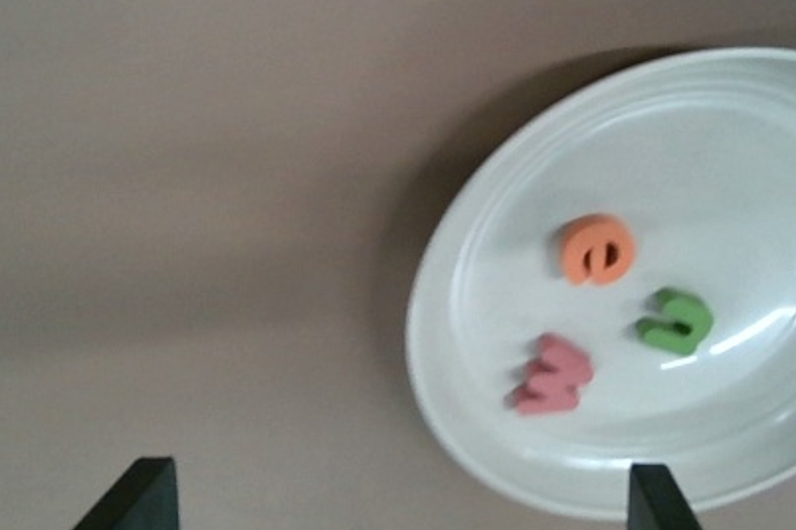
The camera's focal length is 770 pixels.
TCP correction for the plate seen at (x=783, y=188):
Right: 12.4 centimeters and up: 5.2 centimeters.
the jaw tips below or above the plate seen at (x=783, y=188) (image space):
Below.
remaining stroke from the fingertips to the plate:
10.8 centimeters.
